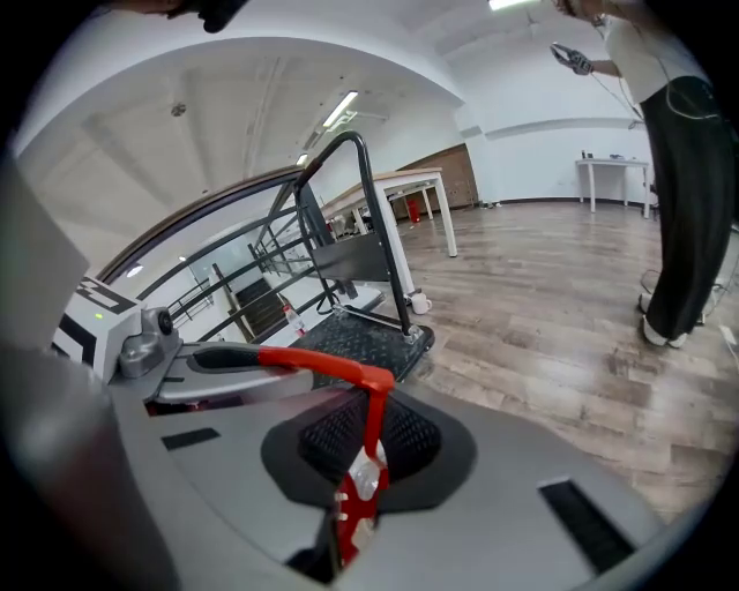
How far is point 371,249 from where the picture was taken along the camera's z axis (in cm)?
46.9

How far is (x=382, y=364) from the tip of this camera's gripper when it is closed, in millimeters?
441

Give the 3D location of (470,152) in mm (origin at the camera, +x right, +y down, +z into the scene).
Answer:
(1949, -2912, 2585)

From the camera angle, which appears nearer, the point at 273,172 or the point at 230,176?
the point at 273,172

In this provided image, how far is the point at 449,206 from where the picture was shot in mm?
3656

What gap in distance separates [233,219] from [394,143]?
552.9 cm

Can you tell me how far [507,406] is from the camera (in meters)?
0.40

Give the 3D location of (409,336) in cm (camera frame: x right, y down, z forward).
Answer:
(11.8, 11.7, 53.9)

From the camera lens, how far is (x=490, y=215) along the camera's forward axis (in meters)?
2.34

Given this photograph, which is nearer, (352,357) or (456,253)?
(352,357)

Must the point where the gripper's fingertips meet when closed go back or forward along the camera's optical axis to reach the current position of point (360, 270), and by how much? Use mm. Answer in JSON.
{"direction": "forward", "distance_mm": 443}

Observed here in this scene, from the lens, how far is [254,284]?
5.55m

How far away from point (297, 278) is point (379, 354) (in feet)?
2.16

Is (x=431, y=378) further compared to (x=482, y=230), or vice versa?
(x=482, y=230)

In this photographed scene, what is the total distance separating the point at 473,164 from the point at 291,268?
392.2cm

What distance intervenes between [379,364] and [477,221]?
2699mm

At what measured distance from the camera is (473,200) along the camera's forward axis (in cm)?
317.7

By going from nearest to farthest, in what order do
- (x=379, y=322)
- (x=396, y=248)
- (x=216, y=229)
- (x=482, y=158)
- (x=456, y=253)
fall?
(x=379, y=322), (x=396, y=248), (x=456, y=253), (x=482, y=158), (x=216, y=229)

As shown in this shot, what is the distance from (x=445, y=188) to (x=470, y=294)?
148.74 inches

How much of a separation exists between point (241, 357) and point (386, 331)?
55.5 centimetres

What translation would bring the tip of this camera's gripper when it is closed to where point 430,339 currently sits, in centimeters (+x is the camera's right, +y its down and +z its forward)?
(19.8, 8.0, 44.5)

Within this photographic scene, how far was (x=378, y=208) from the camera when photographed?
1.290ft

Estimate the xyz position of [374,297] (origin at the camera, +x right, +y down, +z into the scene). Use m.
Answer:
(0.017, -0.016, 1.169)

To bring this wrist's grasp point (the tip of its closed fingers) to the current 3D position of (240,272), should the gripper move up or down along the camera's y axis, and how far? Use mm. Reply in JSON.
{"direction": "up", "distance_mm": 186}

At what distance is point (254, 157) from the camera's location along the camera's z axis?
3.57 metres

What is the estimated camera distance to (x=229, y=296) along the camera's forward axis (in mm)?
4617

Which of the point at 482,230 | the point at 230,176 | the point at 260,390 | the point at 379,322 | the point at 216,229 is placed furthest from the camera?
the point at 216,229
